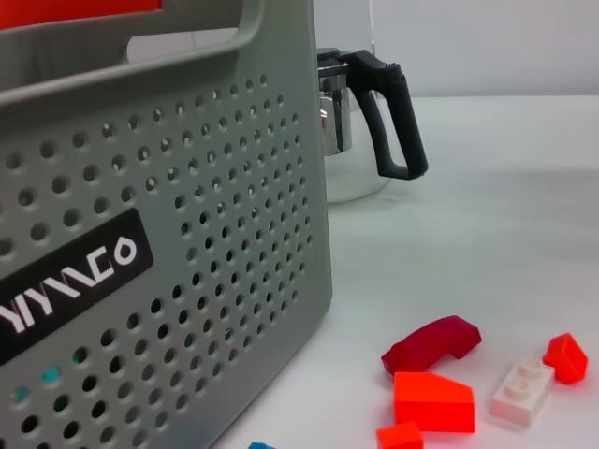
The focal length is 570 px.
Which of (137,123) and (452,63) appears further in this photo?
(452,63)

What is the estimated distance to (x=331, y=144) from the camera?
494 millimetres

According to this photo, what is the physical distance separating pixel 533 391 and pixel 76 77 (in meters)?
0.209

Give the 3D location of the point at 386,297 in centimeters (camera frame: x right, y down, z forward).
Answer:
(5.5, 4.2, 34.0)

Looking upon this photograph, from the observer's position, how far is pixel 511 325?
0.298m

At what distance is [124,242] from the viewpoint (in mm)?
181

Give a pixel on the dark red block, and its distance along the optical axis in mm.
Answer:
[430,344], 272 mm

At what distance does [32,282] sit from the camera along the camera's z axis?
0.158m

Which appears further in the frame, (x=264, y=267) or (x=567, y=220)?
(x=567, y=220)

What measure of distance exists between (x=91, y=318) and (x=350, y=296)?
19.8 cm

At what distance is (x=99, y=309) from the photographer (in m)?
0.177

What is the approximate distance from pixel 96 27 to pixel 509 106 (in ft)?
1.749

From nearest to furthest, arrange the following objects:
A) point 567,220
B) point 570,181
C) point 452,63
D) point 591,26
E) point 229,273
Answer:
point 229,273, point 567,220, point 570,181, point 591,26, point 452,63

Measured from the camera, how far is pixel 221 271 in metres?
0.223

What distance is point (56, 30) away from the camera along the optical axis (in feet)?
1.277

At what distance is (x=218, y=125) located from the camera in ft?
0.699

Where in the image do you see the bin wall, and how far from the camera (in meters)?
(186, 234), 0.206 meters

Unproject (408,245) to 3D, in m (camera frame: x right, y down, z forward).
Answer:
(0.081, 0.012, 0.401)

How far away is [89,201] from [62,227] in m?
0.011
